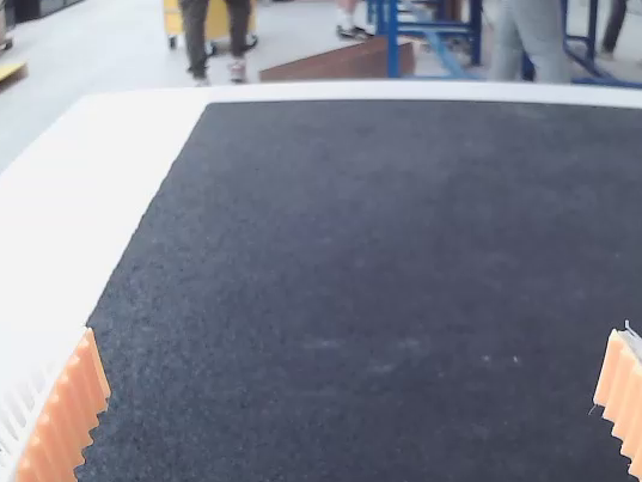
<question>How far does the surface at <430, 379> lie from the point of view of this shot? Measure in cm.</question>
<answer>41.1 centimeters</answer>
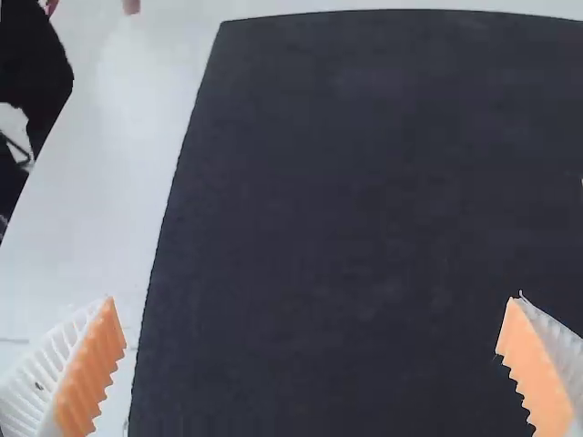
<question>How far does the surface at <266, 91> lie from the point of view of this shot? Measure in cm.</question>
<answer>68.7 centimeters</answer>
